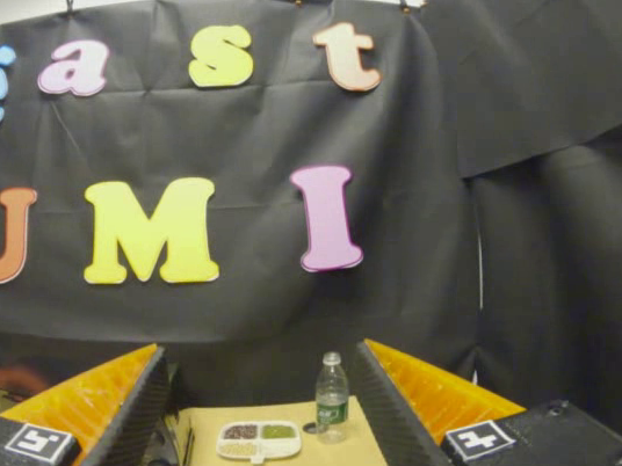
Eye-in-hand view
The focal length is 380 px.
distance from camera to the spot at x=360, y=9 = 112.1 cm.
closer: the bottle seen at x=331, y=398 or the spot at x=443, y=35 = The bottle seen at x=331, y=398.
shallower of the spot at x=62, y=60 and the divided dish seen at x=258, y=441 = The divided dish seen at x=258, y=441.
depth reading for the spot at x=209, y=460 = 53.1 cm.
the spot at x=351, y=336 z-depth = 96.9 cm.
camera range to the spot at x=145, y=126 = 92.9 cm.
